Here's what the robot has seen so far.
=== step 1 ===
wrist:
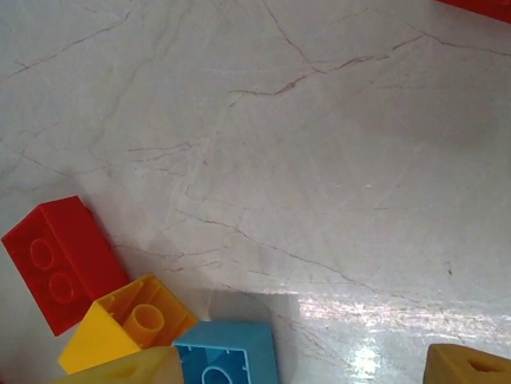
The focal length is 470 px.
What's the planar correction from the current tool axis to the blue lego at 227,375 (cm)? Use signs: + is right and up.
(-2.5, -5.6)

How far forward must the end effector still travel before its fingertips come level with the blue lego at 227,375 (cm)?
5.0

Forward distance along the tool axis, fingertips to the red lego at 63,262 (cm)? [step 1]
8.9

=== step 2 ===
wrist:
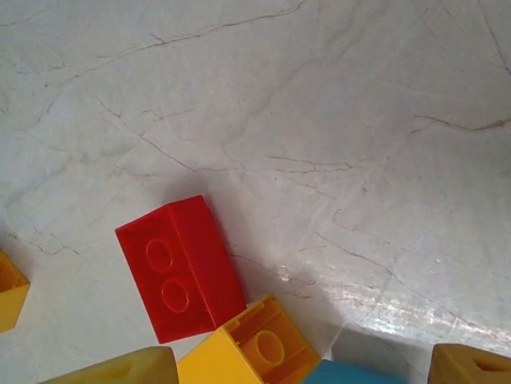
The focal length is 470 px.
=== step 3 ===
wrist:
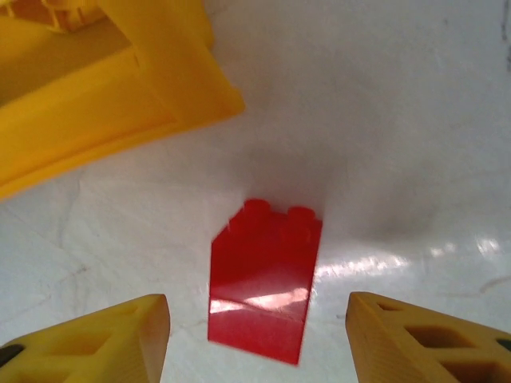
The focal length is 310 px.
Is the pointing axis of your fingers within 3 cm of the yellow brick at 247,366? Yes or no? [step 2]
No.

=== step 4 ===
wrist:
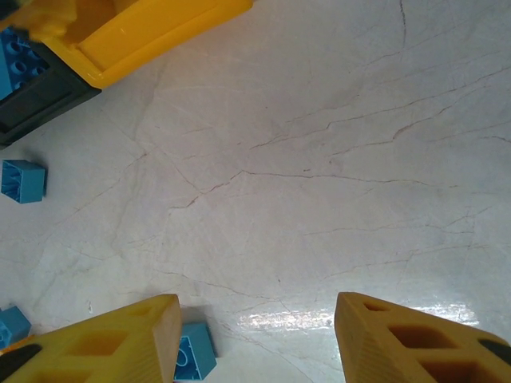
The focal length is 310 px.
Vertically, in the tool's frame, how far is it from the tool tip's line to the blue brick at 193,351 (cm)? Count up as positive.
-11.4

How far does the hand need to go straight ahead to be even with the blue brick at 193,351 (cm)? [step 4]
7.1

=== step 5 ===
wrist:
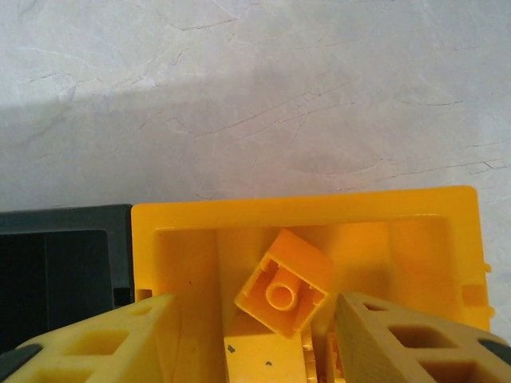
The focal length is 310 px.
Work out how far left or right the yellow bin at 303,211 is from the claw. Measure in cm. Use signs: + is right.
1.6

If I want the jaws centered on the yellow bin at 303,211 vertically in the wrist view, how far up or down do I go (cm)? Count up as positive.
1.8

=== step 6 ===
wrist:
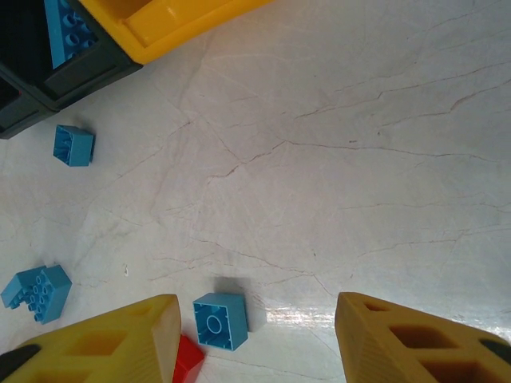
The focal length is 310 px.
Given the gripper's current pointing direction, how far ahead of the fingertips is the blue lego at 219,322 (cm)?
8.6

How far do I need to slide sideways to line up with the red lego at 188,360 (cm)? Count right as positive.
-5.1

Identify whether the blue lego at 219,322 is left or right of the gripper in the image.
left

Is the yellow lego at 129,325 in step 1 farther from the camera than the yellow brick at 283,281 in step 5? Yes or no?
Yes.

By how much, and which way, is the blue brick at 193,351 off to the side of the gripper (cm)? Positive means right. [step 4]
-4.0

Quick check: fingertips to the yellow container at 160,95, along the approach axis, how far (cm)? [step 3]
0.6

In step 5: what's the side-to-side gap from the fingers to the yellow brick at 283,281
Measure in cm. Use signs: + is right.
1.3

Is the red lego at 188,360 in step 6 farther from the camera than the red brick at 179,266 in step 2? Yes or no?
Yes.

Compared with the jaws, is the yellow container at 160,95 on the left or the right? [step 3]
left

